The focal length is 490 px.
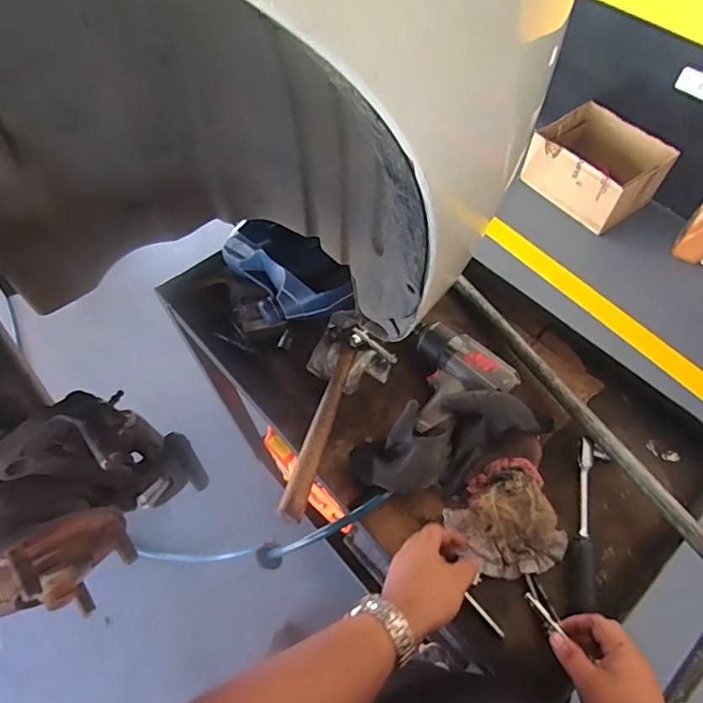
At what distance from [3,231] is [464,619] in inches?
25.63

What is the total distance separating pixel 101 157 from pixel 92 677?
1.383m

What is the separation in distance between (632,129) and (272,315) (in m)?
1.771

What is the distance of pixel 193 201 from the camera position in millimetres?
550

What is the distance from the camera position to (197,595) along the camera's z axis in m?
1.380

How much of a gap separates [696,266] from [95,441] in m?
2.137

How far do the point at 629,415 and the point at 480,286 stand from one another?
30.5 cm

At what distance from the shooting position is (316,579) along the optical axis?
1377mm

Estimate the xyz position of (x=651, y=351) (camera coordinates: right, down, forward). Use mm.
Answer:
(1029, -1, 1683)

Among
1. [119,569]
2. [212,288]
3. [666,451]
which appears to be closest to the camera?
[666,451]

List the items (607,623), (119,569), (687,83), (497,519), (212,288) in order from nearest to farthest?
1. (607,623)
2. (497,519)
3. (212,288)
4. (119,569)
5. (687,83)

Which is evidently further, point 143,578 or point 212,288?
point 143,578

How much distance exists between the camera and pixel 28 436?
1.053ft

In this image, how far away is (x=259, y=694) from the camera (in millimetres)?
350

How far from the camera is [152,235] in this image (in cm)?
55.1

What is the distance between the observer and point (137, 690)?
127.8cm

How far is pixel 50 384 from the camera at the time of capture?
1.738m

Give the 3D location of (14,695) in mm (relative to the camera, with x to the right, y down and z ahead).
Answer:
(-845, 864, 1230)

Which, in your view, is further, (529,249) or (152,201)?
(529,249)

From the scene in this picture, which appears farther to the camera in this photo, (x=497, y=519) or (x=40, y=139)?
(x=497, y=519)

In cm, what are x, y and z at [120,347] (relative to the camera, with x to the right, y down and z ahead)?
(-86.1, -1.4, 182.9)

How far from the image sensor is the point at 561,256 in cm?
218.2

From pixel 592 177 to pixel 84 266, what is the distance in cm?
191.9
